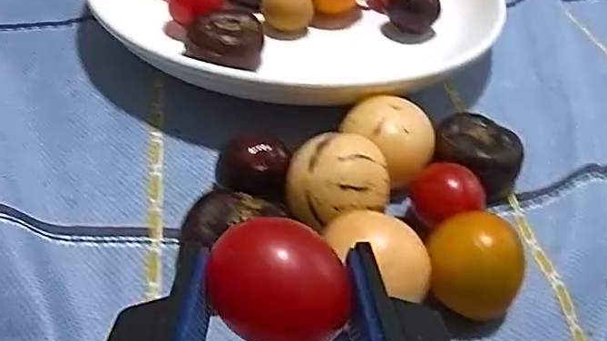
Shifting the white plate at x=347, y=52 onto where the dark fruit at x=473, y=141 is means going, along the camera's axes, 4.8 cm to the right, 4.8 cm down and 7.0 cm back.
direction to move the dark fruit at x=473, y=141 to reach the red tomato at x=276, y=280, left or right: left
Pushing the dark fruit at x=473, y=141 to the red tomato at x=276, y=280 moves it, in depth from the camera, closer
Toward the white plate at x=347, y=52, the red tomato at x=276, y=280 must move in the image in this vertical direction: up.
